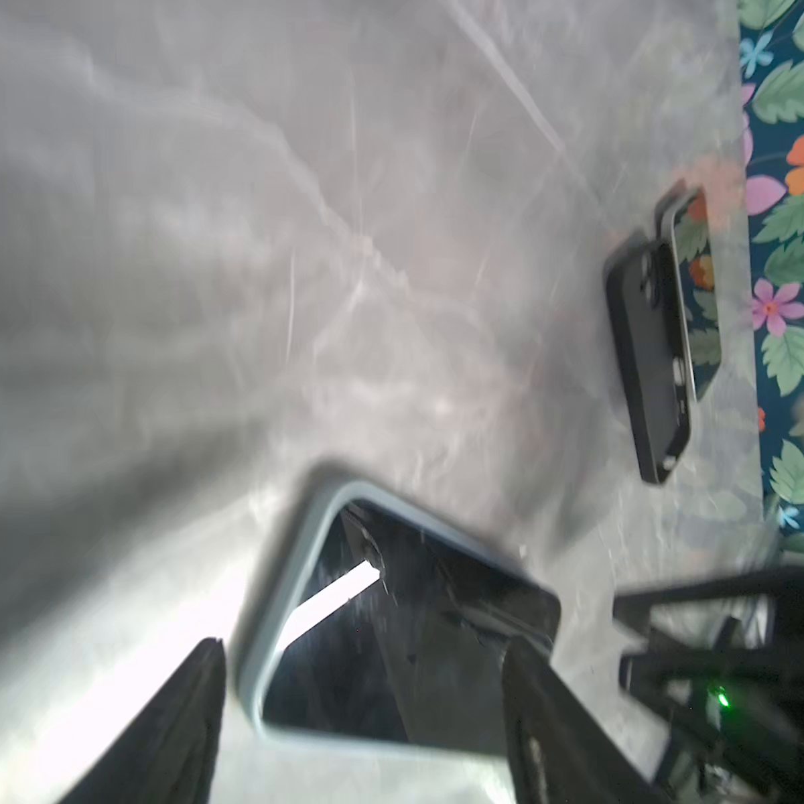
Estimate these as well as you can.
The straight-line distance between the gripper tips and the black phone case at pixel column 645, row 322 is 12 in.
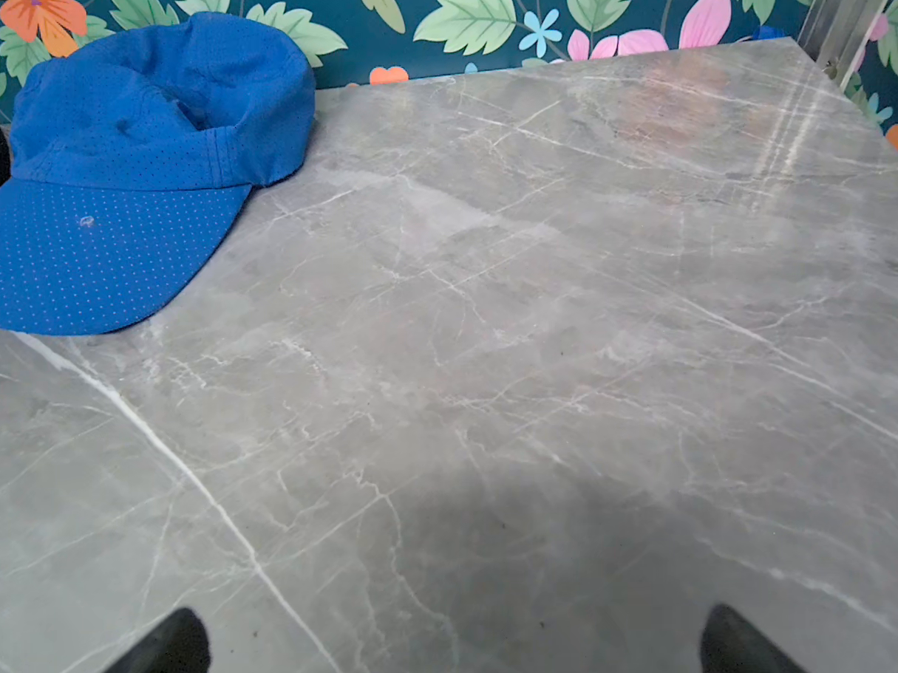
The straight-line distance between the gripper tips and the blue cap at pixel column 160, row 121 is 12 in.
